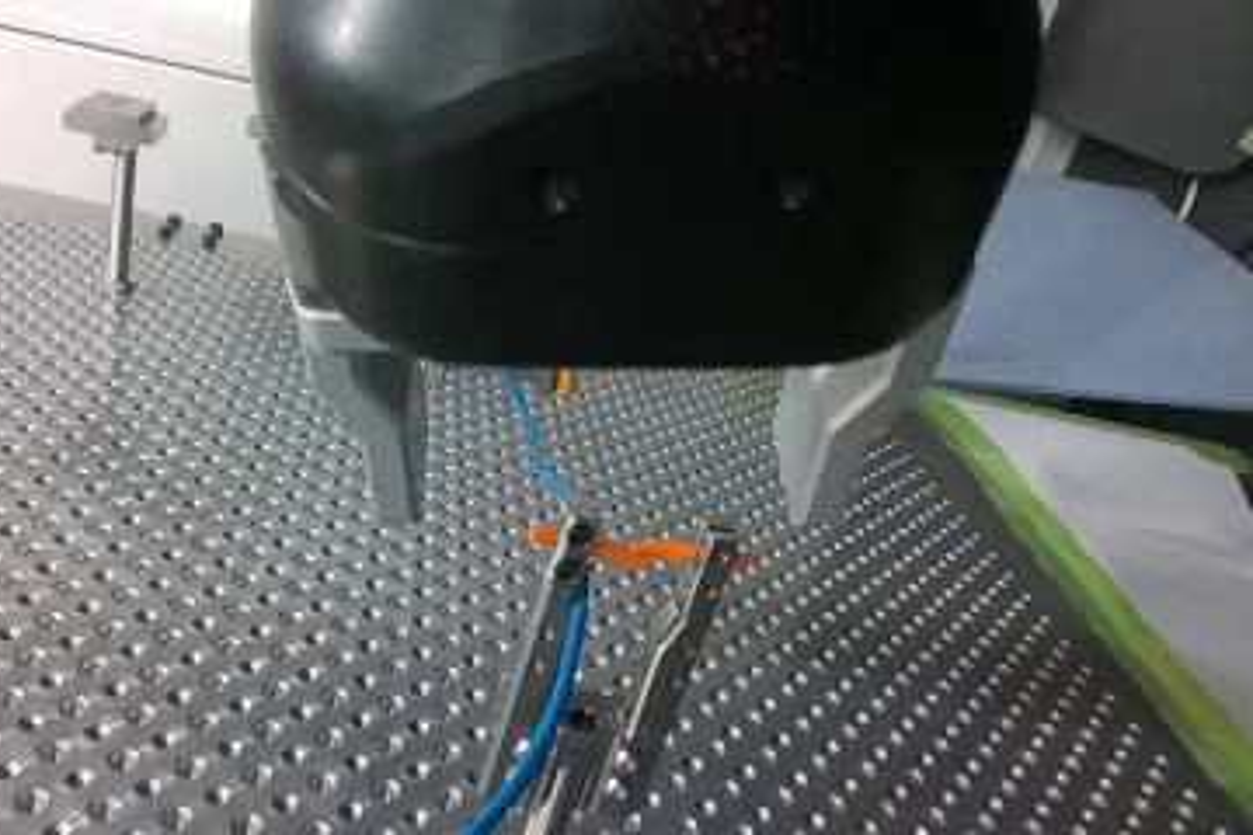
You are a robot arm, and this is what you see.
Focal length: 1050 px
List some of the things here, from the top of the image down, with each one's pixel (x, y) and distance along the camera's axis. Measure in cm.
- silver metal post: [123, 196], 60.8 cm
- blue sheet: [1077, 290], 104.1 cm
- blue cable: [544, 471], 55.5 cm
- green tape: [1174, 690], 50.9 cm

